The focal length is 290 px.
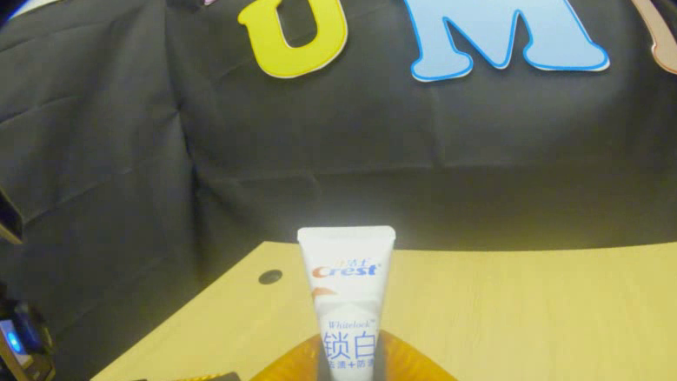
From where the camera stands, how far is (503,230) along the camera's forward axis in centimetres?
48.2

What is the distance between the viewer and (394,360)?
100 millimetres

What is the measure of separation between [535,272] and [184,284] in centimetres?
102.0

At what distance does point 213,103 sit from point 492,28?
0.769m

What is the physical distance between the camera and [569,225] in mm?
394

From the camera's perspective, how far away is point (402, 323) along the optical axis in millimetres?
352

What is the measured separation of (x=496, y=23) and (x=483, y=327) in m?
0.555

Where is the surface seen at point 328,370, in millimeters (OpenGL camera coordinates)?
(-5, -87, -97)

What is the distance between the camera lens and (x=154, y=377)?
274 mm

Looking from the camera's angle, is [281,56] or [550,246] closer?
[550,246]

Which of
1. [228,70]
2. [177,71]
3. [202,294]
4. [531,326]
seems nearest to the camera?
[531,326]

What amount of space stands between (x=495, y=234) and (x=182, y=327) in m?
0.642

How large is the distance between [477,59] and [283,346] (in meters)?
0.620

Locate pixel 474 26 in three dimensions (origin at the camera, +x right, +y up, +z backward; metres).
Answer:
(0.234, 0.341, -0.375)

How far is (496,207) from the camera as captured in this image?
18.81 inches

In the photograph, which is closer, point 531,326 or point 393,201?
point 531,326

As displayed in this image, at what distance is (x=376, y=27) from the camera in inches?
19.07

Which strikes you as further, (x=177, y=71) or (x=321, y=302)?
(x=177, y=71)

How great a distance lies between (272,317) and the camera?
0.411 meters

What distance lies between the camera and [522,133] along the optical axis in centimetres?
40.4

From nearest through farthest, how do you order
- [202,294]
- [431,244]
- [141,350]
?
1. [141,350]
2. [202,294]
3. [431,244]

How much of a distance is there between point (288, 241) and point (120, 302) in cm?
64.7

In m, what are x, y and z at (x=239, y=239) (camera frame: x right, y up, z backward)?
(-0.343, -0.185, -0.909)
